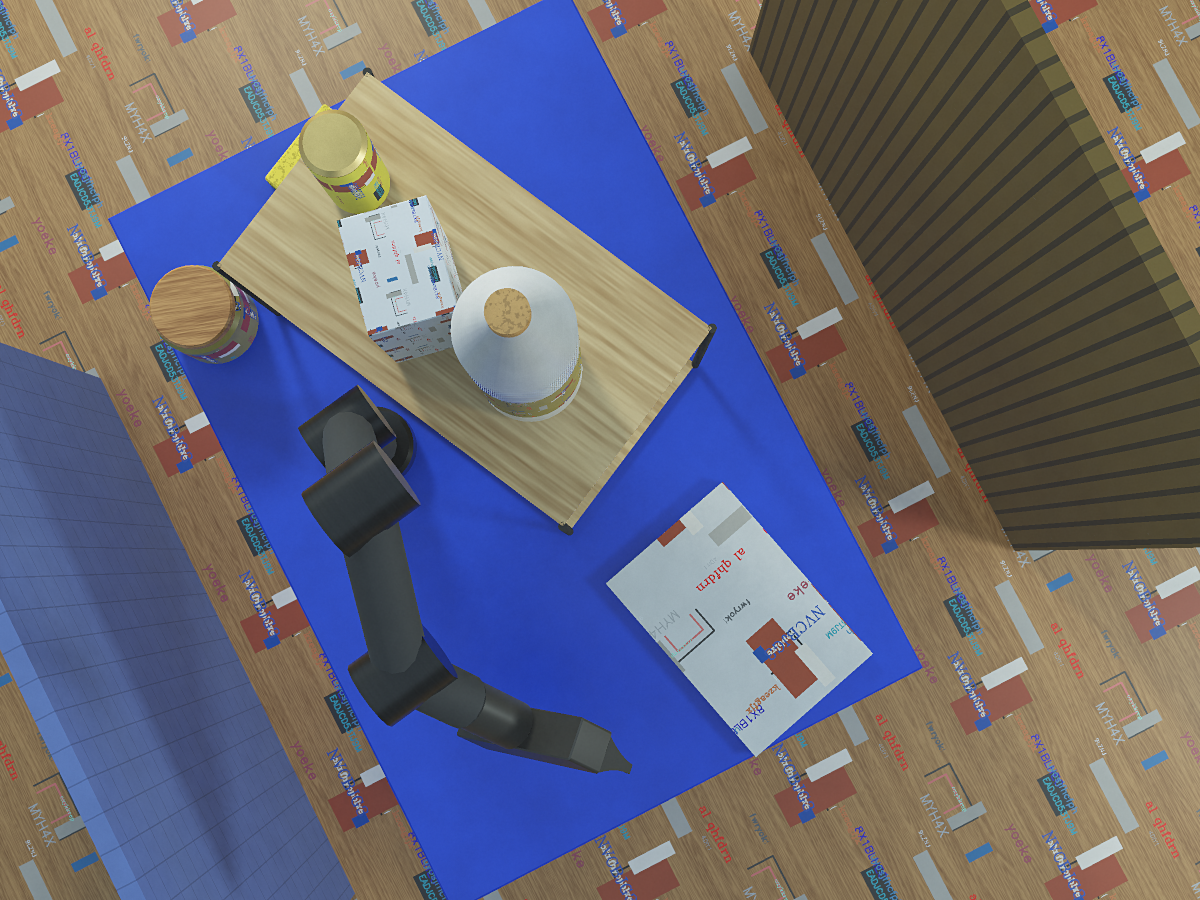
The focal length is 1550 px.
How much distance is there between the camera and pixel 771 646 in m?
1.52

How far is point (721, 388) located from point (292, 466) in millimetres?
436

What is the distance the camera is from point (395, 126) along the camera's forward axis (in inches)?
52.00

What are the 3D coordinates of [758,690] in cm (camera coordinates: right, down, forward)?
(15.5, 23.6, 152.2)

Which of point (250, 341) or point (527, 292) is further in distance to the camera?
point (250, 341)

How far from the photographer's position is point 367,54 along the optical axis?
2.20 metres

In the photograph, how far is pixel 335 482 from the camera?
110.1cm

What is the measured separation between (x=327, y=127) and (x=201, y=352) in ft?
1.21

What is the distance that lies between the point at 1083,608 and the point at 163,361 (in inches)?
52.02

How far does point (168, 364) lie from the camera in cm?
216.7

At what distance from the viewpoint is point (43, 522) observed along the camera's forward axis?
164.3 cm

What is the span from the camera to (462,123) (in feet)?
5.16

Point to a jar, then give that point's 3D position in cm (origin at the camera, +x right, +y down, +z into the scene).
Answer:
(203,314), at (-37.2, -12.7, 145.8)

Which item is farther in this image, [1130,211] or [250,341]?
[250,341]

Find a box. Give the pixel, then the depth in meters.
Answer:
[403, 277], 1.151 meters

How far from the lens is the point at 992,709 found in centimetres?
213.1

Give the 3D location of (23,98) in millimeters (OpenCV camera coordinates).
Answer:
(-815, -497, 2194)

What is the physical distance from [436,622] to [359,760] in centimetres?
66.4

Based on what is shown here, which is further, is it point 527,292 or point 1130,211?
point 1130,211
